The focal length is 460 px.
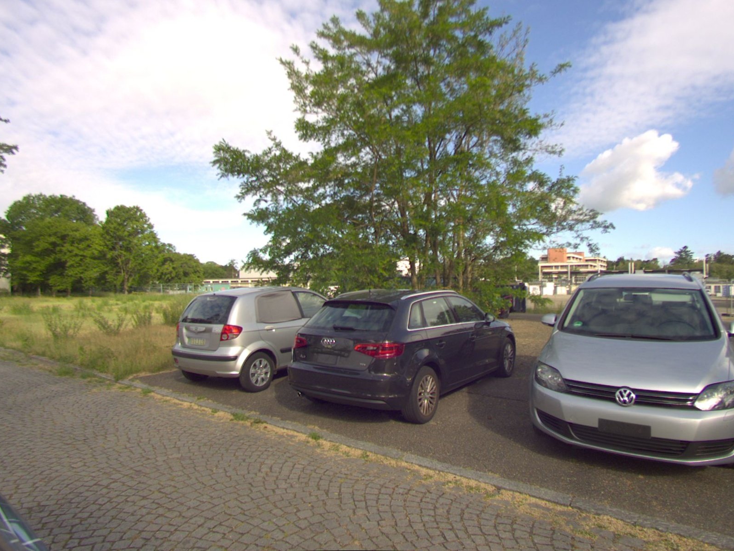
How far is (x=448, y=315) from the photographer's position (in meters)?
5.88

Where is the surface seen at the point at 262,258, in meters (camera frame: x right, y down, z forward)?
(-2.77, -0.43, 12.06)

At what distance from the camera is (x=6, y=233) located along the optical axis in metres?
75.3

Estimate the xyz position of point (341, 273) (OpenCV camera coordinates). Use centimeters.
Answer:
(-67, -5, 1161)

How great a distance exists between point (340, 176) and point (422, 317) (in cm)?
630

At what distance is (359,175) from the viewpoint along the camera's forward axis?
10.9 metres

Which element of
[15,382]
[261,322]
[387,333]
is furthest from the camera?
[15,382]

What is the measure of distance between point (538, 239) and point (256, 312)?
771 centimetres

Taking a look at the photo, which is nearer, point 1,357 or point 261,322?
point 261,322

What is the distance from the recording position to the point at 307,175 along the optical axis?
10.7 meters

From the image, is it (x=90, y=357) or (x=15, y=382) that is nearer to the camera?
(x=15, y=382)

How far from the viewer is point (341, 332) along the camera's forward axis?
5033 millimetres

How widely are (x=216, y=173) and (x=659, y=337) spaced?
9.68m

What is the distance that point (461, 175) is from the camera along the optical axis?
11673mm

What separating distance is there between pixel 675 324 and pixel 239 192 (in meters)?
8.94

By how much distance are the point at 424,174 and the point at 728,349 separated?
9012 millimetres

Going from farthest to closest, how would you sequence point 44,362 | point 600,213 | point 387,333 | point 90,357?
point 600,213 > point 44,362 > point 90,357 > point 387,333

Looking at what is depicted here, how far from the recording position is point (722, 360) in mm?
3687

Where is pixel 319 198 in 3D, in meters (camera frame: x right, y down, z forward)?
(-1.16, -1.84, 11.21)

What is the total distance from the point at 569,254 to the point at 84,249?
65.1 meters

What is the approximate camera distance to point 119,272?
183ft

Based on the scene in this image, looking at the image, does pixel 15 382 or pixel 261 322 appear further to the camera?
pixel 15 382

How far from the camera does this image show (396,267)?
1163cm
